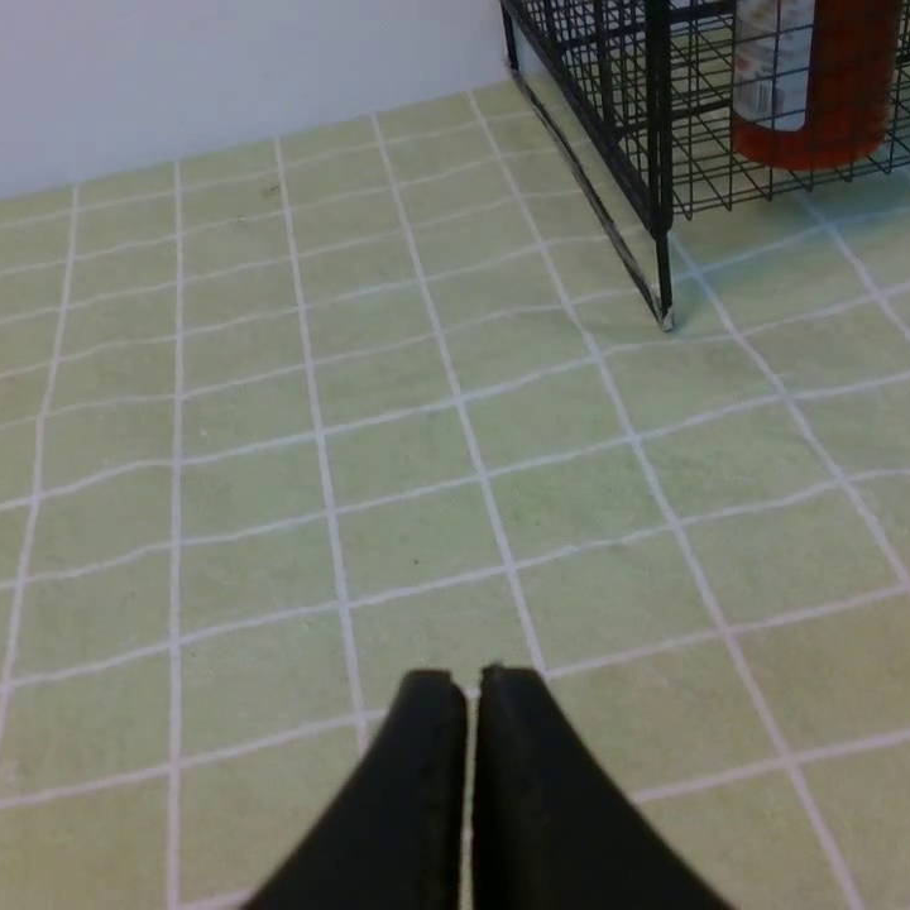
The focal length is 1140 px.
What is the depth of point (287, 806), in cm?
27.3
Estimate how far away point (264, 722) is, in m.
0.293
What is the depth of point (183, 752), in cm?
29.0
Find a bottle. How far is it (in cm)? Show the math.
Pixel: (813, 52)
Opposite edges: (733, 85), (890, 85)
Size in the image = 890 - 733 = 157 px
Physical size ~ 4.9 cm
Depth = focal length * physical size / size in the image = 1140 * 4.9 / 157 = 35.6 cm
